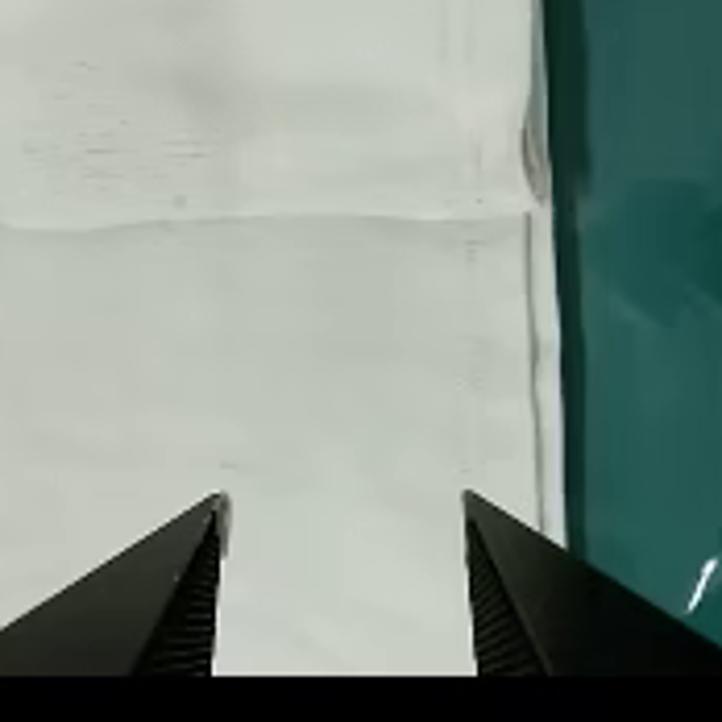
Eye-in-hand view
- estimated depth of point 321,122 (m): 0.271
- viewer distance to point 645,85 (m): 0.240
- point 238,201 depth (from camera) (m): 0.289
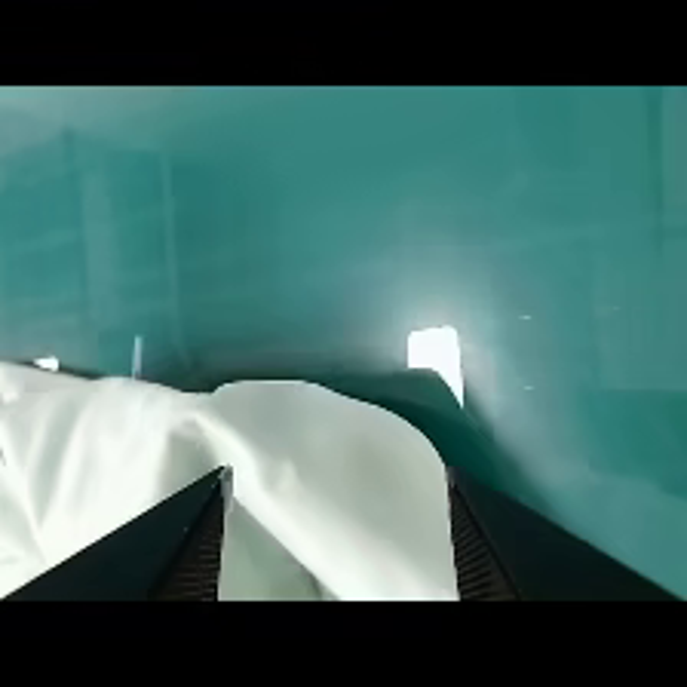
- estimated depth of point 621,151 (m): 0.270
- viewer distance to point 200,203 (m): 0.366
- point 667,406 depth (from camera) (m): 0.268
